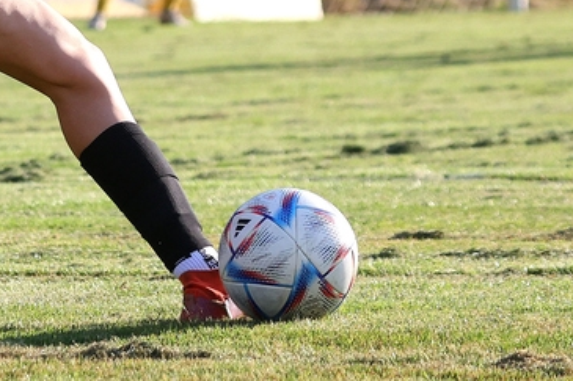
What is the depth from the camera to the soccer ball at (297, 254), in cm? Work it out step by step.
Edge pixels: (218, 254), (358, 254)
True size across the view ≈ 27.6 cm
Apparent size = 358 - 218 = 140 px
Focal length ≈ 3470 px
Distance from the camera = focal length · true size / apparent size = 3470 · 27.6 / 140 = 684.1 cm
